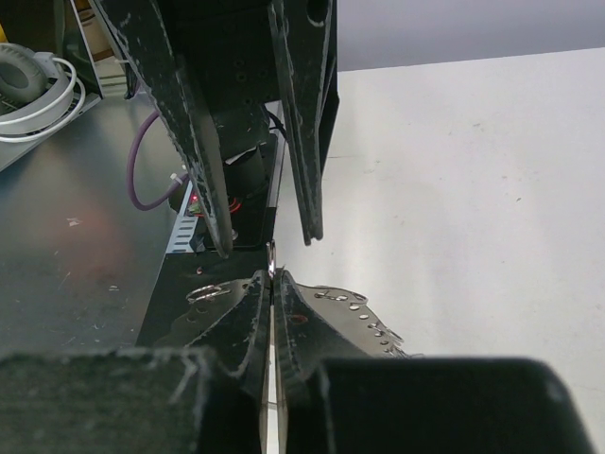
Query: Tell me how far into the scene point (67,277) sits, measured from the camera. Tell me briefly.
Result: Around 46.6 cm.
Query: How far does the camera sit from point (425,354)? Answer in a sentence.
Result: That's 36.3 cm.
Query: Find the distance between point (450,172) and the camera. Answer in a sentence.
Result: I'd say 49.8 cm.
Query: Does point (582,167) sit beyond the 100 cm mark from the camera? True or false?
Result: False
